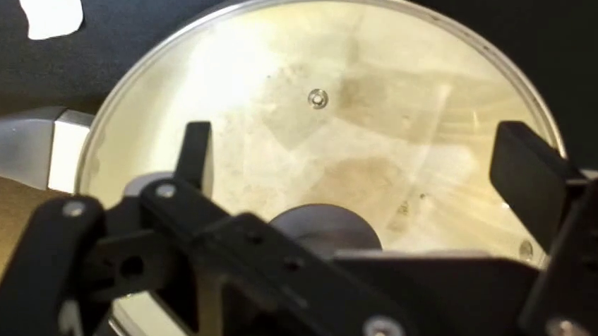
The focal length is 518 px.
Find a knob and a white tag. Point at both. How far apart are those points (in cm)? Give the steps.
Knob: pixel (327, 224), depth: about 24.9 cm
White tag: pixel (52, 8), depth: about 32.1 cm
Difference in the image plane: about 19.8 cm
Depth difference = 32.1 - 24.9 = 7.2 cm
Total distance = sqrt(difference in the image plane^2 + depth difference^2) = sqrt(19.8^2 + 7.2^2) = 21.1 cm
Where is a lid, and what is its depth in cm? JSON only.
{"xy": [326, 49], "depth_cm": 32.6}
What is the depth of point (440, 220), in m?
0.362
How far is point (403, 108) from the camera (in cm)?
33.9
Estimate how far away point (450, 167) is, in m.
0.347
